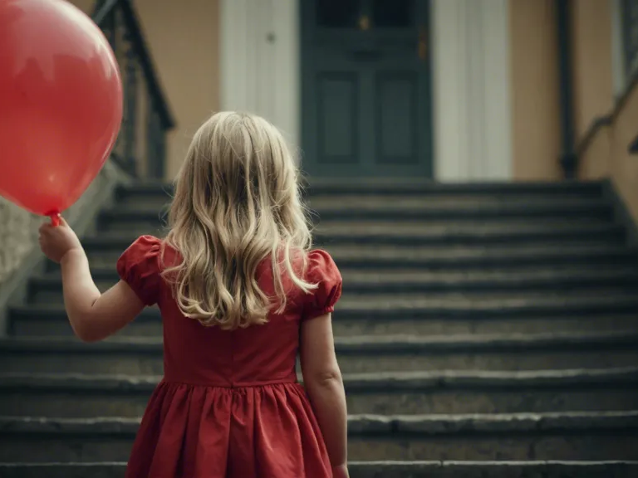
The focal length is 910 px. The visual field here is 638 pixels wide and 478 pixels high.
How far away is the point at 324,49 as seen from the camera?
25.5ft

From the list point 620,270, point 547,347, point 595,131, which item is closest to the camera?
point 547,347

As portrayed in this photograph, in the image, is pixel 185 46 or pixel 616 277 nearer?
pixel 616 277

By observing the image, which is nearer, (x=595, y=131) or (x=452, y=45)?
(x=595, y=131)

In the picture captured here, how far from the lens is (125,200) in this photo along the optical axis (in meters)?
5.58

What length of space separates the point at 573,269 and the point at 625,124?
3.60 feet

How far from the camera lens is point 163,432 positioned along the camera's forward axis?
68.2 inches

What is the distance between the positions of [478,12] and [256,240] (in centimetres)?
647

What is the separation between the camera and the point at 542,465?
3.22 meters

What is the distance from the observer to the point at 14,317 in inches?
164

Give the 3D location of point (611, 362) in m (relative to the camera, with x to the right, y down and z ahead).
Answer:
(1.29, 0.54, 4.08)

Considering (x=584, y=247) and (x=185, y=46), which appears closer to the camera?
(x=584, y=247)

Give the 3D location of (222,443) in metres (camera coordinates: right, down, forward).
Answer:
(-0.18, 0.38, 1.71)

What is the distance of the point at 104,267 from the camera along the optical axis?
4.62 meters

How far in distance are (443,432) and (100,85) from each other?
6.84 feet

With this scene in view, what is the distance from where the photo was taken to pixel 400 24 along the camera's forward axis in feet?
25.9

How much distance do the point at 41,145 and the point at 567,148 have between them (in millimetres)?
6126

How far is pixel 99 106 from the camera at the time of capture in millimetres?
1908

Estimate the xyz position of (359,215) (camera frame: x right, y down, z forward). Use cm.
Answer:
(23, -14, 532)

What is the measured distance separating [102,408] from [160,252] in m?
2.06

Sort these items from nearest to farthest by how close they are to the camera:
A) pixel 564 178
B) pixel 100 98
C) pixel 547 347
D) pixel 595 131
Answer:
pixel 100 98 → pixel 547 347 → pixel 595 131 → pixel 564 178

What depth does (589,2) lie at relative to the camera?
738 centimetres

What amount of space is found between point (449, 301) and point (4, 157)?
301cm
